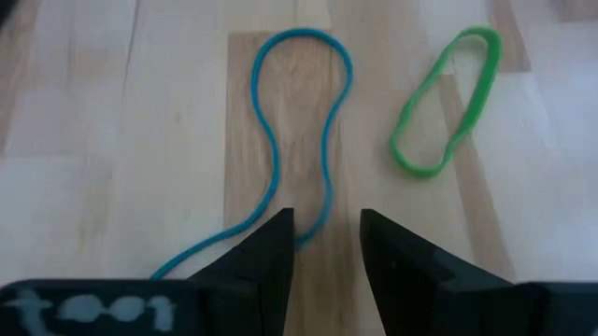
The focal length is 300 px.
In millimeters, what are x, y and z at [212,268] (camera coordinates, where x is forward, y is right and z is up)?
(65, -19, -21)

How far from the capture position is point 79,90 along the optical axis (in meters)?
0.127

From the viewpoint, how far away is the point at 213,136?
4.81 inches

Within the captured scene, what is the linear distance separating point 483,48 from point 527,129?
0.138 feet

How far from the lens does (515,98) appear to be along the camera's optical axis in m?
0.130

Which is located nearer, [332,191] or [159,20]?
[332,191]

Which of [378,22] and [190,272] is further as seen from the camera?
[378,22]

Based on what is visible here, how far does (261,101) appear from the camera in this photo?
127 millimetres

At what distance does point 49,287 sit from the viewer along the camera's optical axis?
0.115 ft

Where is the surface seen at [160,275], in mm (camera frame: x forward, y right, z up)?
(106, -50, -37)

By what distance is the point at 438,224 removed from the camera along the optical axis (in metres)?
0.114

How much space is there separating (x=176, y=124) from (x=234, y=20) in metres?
0.057

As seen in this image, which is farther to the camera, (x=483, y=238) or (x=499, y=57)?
(x=499, y=57)

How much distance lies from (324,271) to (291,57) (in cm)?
9.1

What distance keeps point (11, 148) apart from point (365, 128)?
0.142 m

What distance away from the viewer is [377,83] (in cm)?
13.1

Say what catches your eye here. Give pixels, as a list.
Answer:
- blue rubber band (301, 111)
- green rubber band (444, 103)

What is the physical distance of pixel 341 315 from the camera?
10.4 centimetres
